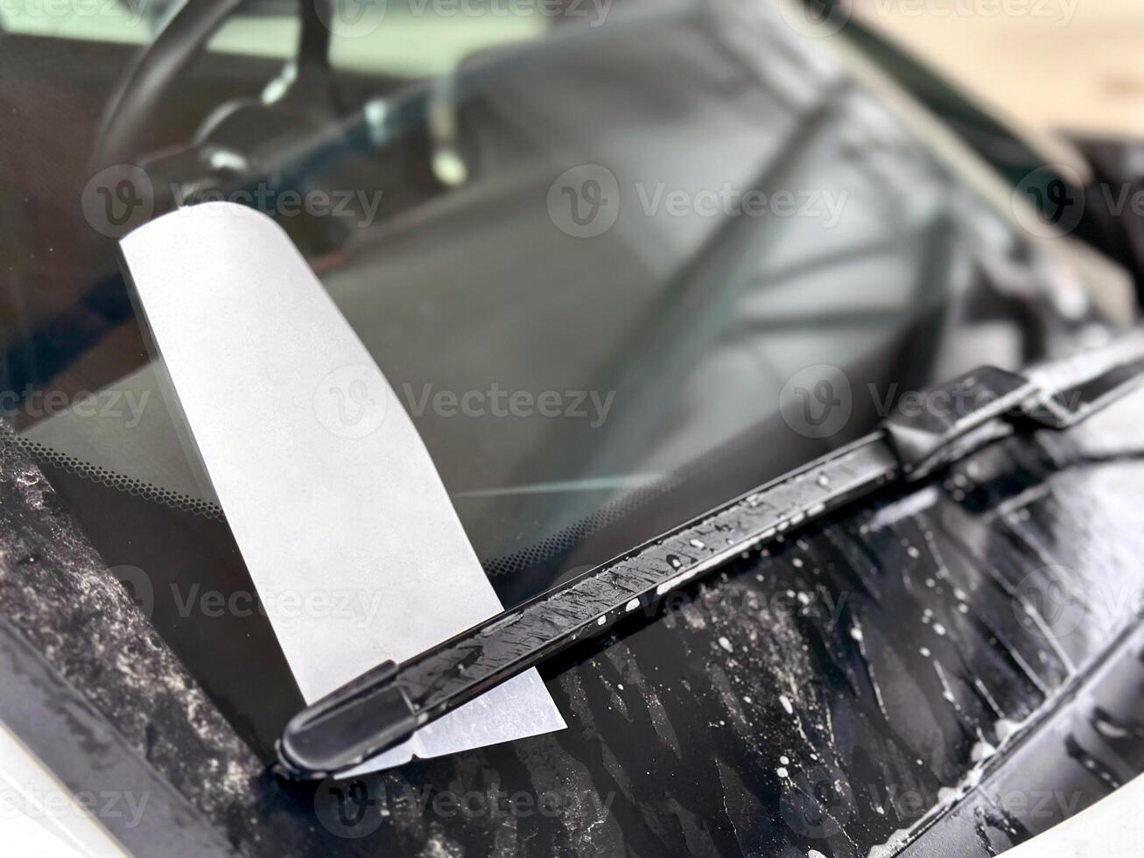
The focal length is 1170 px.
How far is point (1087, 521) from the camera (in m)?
0.42
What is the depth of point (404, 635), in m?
0.33
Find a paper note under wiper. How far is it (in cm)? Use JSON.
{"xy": [313, 469], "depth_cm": 34.2}
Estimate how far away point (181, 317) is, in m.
0.35
